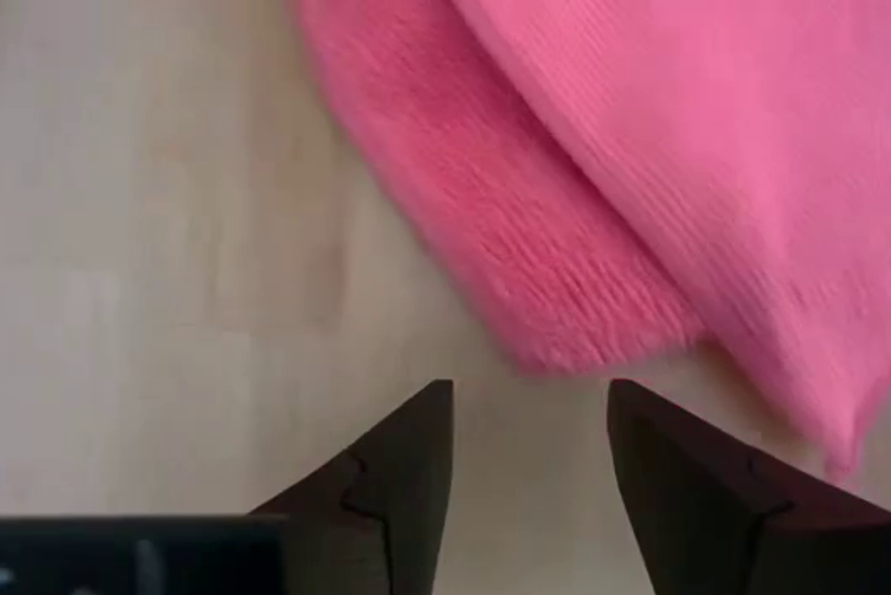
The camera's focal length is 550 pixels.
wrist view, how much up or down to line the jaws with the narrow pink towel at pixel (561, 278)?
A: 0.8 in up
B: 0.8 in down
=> A
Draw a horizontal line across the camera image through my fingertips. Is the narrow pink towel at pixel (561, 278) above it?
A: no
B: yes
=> B
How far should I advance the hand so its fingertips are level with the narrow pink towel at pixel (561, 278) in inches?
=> 0.5 in
